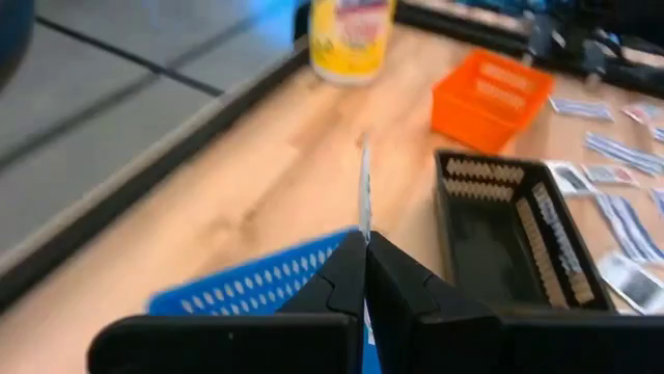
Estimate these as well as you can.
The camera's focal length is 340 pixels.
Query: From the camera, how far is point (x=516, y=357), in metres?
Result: 0.036
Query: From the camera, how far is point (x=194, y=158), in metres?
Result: 0.369
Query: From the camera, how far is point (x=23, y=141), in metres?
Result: 1.540
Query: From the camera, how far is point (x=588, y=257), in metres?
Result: 0.256
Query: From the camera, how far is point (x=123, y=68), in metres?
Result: 2.031
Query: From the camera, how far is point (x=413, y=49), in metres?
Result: 0.590
